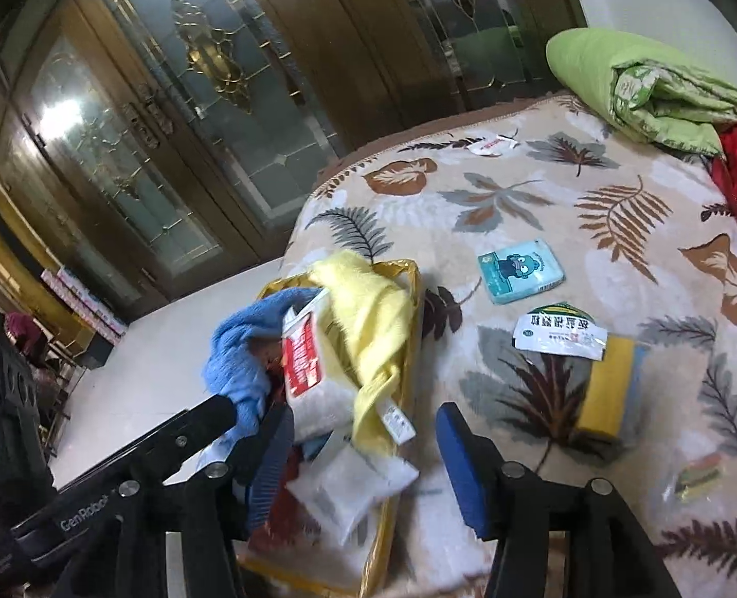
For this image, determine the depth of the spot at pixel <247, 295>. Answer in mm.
1359 millimetres
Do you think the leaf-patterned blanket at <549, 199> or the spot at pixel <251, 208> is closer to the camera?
the leaf-patterned blanket at <549, 199>
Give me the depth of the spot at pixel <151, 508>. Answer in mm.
56 millimetres
